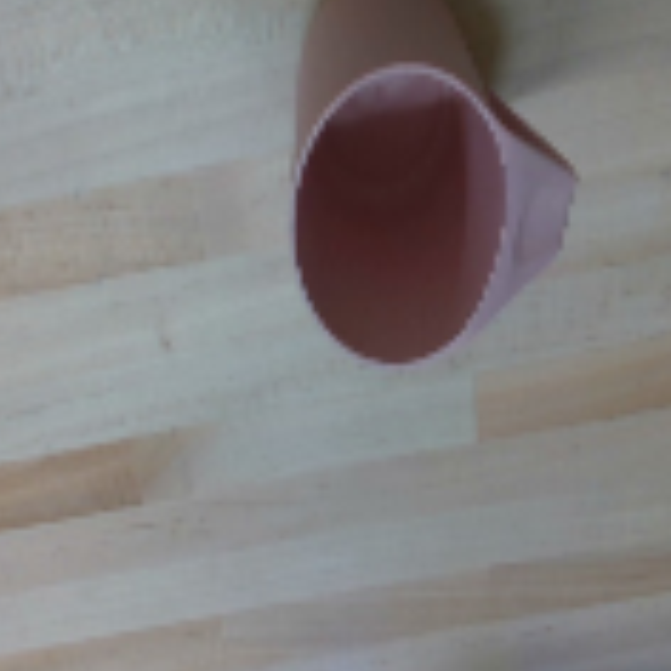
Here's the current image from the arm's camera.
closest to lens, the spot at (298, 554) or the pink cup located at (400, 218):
The pink cup located at (400, 218)
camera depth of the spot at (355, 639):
44.4 cm
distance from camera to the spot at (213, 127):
30.5 cm
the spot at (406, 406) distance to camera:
37.4 cm
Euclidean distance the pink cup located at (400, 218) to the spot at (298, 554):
17.9 cm
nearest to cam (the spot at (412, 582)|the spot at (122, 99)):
The spot at (122, 99)
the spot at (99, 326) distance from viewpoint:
34.4 cm
